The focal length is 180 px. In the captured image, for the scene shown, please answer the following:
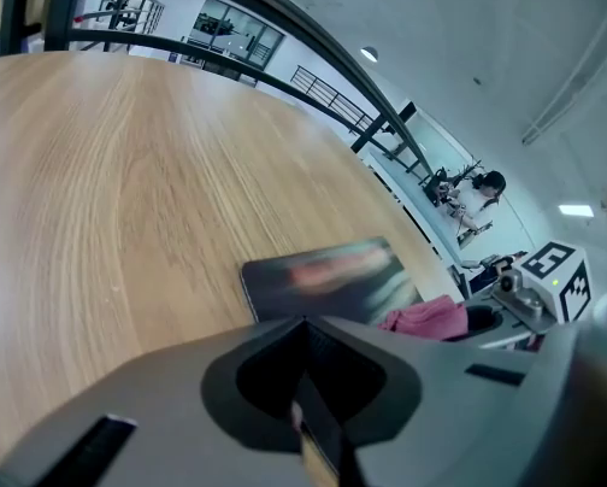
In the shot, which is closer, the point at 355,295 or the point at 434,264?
the point at 355,295

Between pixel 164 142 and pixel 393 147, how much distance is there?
193.90 inches

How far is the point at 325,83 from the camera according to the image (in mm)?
4579

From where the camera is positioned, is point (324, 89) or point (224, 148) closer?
point (224, 148)

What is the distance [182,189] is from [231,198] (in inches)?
1.54

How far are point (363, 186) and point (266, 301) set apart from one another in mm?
340

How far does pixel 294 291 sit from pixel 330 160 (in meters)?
0.300

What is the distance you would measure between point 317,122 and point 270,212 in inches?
20.35

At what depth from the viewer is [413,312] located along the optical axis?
0.483 ft

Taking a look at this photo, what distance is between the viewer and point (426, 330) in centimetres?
13.6

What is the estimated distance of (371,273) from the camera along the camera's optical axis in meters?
0.196

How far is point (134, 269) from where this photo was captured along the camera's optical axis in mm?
73

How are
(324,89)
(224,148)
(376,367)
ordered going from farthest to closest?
(324,89) → (224,148) → (376,367)

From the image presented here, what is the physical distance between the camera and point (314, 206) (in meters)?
0.205

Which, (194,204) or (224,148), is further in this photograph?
(224,148)

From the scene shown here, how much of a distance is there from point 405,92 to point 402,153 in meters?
1.822

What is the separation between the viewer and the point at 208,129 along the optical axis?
0.556 ft

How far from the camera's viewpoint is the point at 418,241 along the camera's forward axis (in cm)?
39.1

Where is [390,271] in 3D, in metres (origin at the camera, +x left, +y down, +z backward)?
(-0.113, 0.038, -0.224)

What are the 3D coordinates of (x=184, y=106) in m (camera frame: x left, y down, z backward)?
(0.150, -0.169, -0.165)

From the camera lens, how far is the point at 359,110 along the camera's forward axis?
4629 millimetres

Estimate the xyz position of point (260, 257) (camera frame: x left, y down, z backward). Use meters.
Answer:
(0.030, 0.010, -0.127)

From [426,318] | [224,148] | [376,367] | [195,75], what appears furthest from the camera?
[195,75]
